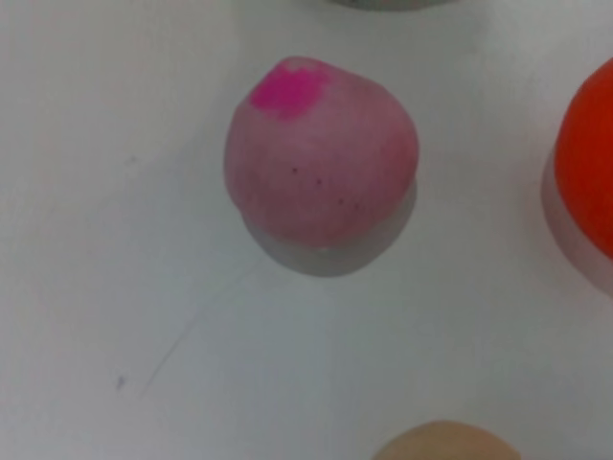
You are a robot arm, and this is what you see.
camera distance the spot at pixel (x=168, y=49) minus the spot at pixel (x=420, y=324) (cm) = 2.8
camera-to-spot at pixel (x=471, y=66) distance (cm) = 19.9
Euclidean distance the spot at pixel (x=471, y=66) to the spot at pixel (x=4, y=83) (cm) = 17.0
the spot at pixel (x=420, y=324) to the spot at pixel (x=477, y=38) straight line (cm) = 9.9
